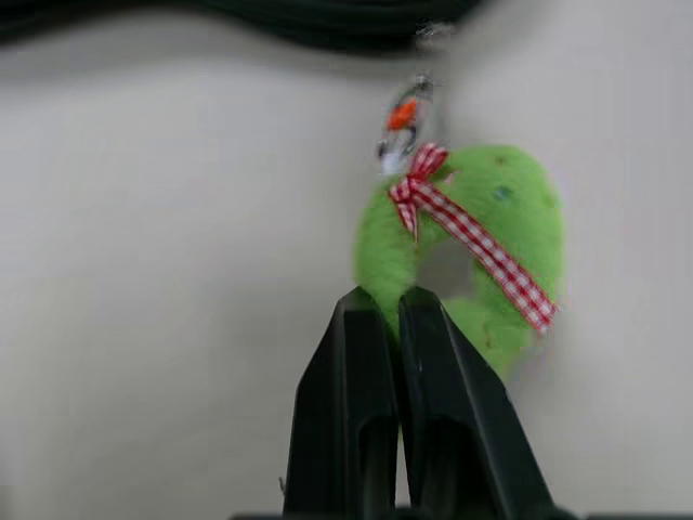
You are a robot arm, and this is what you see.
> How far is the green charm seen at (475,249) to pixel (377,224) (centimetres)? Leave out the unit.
2.6
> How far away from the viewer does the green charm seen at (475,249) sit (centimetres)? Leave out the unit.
10.1
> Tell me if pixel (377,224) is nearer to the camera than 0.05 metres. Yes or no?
no
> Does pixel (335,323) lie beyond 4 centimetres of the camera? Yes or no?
yes
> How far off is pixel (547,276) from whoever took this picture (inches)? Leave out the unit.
3.9
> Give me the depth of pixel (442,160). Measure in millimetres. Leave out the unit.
105
